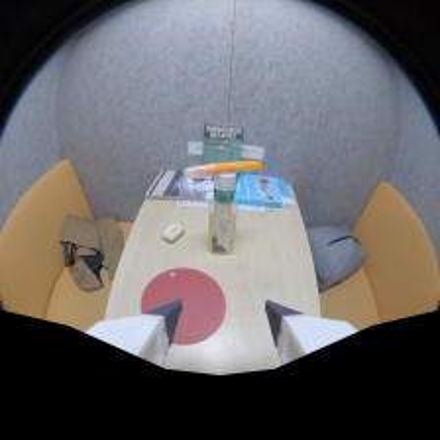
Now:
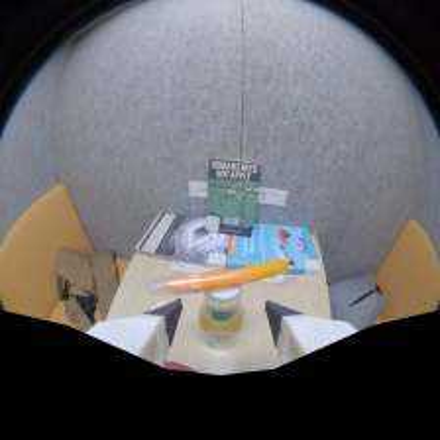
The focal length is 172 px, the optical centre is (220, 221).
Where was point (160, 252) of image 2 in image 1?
[167, 194]
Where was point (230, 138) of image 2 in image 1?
[220, 109]
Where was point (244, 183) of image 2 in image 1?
[231, 141]
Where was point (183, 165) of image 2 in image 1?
[184, 130]
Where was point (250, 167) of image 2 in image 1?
[235, 130]
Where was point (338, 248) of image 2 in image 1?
[312, 198]
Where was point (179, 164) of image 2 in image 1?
[180, 129]
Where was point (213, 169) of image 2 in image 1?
[207, 132]
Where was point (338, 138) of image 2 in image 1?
[304, 109]
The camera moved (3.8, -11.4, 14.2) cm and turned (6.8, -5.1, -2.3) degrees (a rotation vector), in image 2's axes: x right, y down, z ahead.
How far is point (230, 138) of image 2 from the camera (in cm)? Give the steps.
Match in image 1: (220, 109)
Lens distortion: too large to triangulate
Estimated depth ≈ 42.0 cm
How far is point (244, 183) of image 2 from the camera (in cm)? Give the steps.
Match in image 1: (231, 141)
Lens distortion: too large to triangulate
Estimated depth ≈ 45.7 cm
